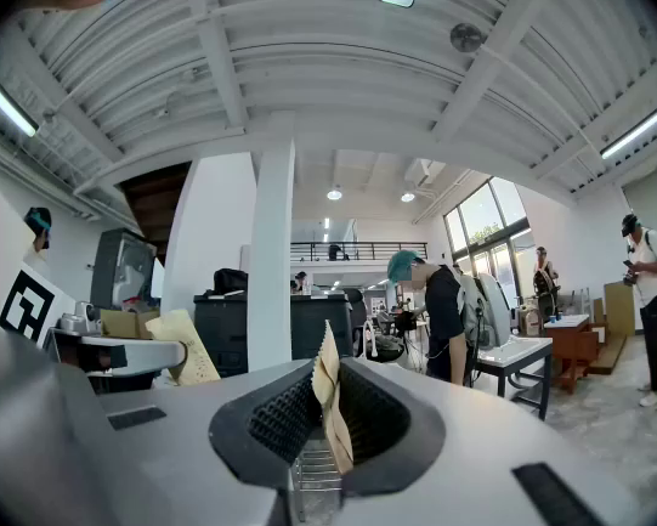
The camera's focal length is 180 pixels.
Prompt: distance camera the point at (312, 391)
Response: 0.09 metres

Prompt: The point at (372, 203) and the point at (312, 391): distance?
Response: 7.67 metres

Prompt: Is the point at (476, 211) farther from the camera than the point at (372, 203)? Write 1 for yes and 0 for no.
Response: 0

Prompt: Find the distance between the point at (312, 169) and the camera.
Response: 6.12 metres

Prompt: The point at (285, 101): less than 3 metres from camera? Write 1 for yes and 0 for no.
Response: 1

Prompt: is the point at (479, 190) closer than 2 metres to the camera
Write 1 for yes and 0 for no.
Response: 0

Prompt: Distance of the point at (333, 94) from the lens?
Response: 1.23 metres

